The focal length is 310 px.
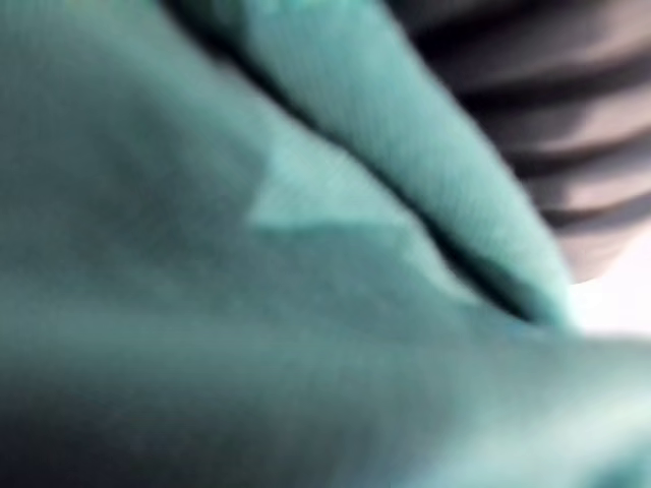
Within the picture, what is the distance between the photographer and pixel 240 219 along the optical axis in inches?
2.46

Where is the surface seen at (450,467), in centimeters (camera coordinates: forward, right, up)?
(6.4, 2.4, -4.4)

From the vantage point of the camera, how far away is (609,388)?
6.2 cm

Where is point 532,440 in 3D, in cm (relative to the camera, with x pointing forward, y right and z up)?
(6.4, 4.1, -3.9)

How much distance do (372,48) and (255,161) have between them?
3.2 centimetres

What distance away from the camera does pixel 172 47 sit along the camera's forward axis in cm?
6.5

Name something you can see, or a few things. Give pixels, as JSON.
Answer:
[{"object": "dark ribbed cover", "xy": [570, 102]}]

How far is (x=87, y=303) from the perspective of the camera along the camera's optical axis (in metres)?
0.048

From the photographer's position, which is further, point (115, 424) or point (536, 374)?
point (536, 374)

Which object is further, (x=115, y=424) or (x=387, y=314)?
(x=387, y=314)

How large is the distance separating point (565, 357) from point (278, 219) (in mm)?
65

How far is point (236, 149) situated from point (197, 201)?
0.013m

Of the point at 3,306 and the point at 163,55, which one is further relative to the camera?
the point at 163,55

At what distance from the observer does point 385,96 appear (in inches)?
2.42

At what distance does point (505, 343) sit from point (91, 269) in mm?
83

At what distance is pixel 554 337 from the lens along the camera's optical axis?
6.5 cm

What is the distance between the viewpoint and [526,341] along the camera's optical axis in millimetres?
65

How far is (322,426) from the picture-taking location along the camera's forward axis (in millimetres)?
49
